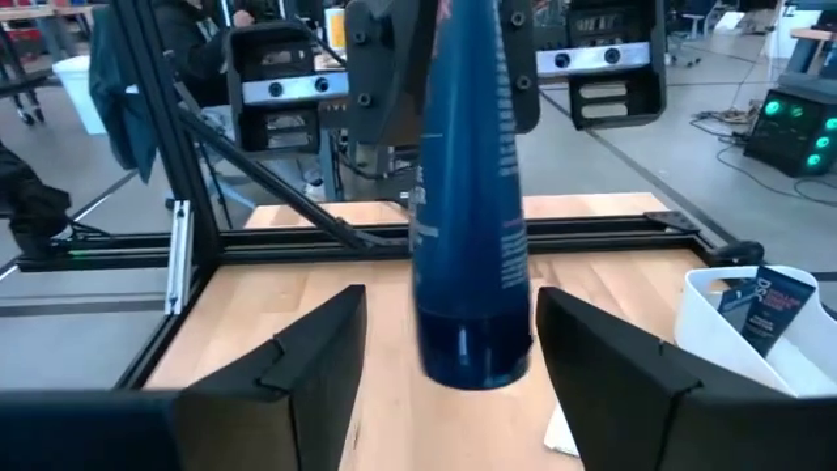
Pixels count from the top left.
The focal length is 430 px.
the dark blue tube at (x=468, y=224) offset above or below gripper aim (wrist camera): 27mm up.
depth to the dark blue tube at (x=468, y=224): 85mm.
